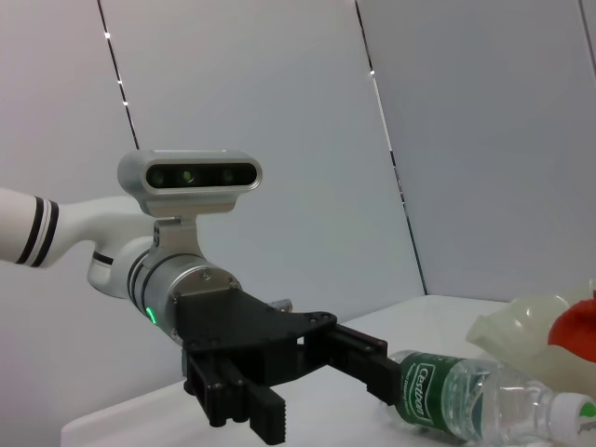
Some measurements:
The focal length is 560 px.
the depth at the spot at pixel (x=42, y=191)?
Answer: 795 mm.
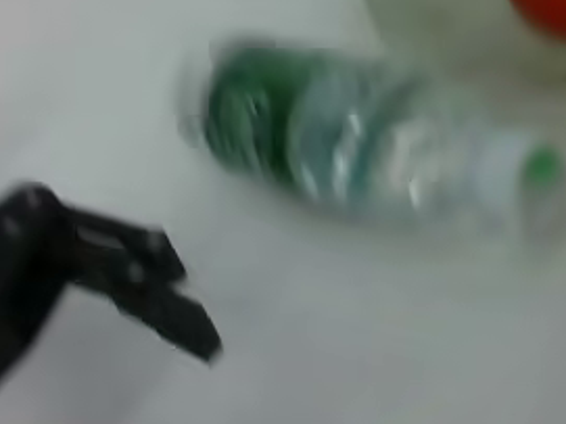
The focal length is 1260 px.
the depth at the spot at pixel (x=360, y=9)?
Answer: 601 mm.
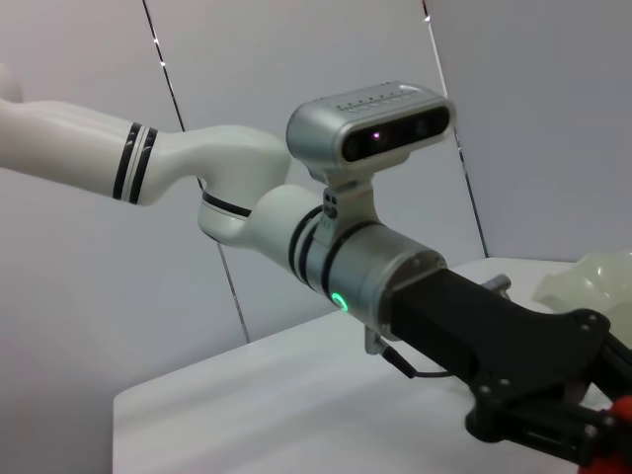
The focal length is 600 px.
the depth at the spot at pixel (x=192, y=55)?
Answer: 841 mm.
